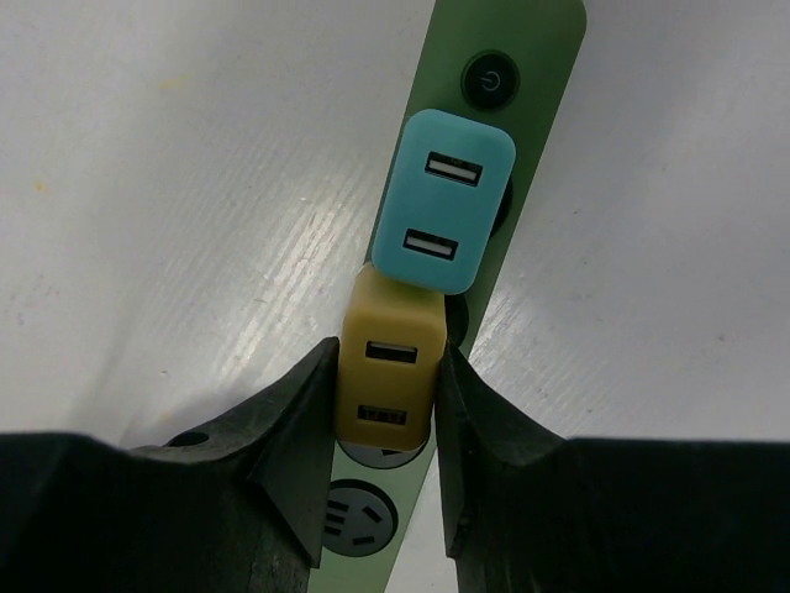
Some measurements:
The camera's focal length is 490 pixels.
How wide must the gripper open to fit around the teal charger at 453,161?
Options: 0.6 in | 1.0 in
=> 1.0 in
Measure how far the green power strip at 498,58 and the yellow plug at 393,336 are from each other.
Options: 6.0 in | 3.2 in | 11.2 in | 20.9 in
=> 3.2 in
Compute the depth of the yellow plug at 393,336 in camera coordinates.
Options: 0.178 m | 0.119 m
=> 0.119 m
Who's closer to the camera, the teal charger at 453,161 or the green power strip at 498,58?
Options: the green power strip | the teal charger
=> the teal charger
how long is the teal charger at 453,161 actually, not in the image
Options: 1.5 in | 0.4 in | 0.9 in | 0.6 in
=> 1.5 in
